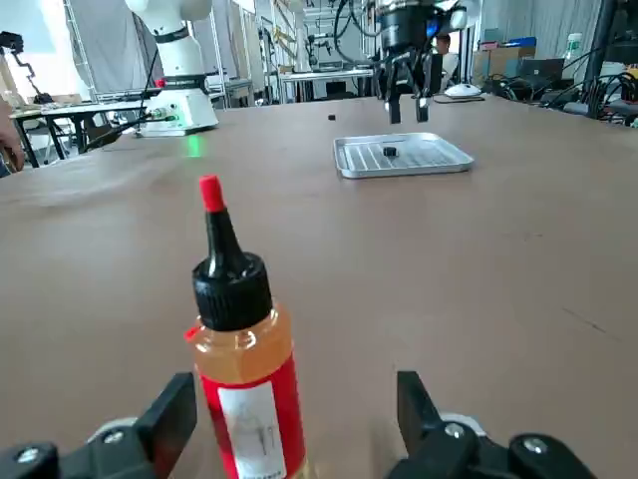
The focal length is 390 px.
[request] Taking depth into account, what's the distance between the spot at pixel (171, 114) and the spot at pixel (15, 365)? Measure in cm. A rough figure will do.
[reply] about 96 cm
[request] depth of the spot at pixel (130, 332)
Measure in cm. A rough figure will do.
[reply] about 26 cm
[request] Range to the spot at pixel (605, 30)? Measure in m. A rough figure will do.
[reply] about 1.20 m
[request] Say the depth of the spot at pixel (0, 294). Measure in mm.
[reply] about 321 mm
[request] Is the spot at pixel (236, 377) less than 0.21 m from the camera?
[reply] yep
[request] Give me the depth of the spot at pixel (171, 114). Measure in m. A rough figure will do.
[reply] about 1.07 m
